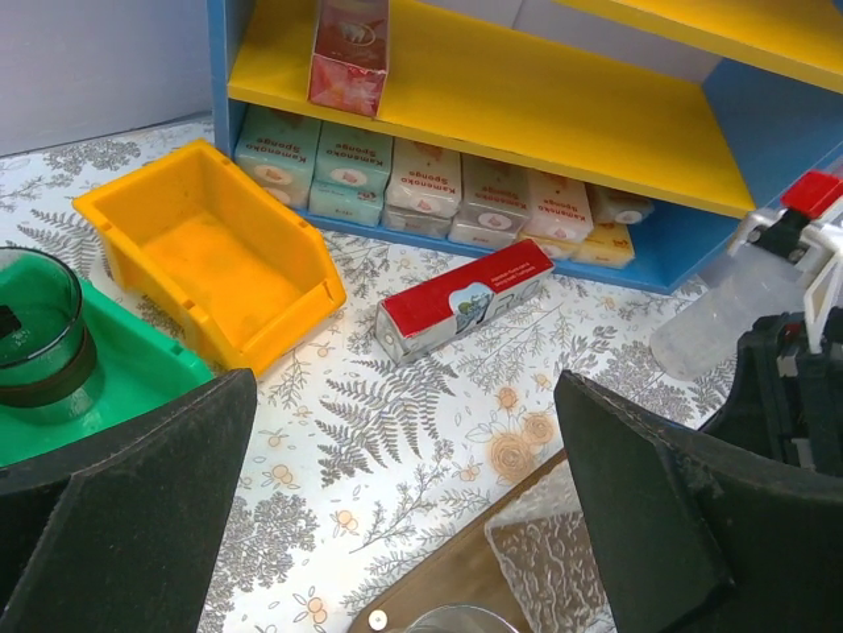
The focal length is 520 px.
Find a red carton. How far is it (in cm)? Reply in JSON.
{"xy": [416, 319], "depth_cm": 43.9}
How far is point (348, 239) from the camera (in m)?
0.524
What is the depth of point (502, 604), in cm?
36.0
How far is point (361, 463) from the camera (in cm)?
41.1
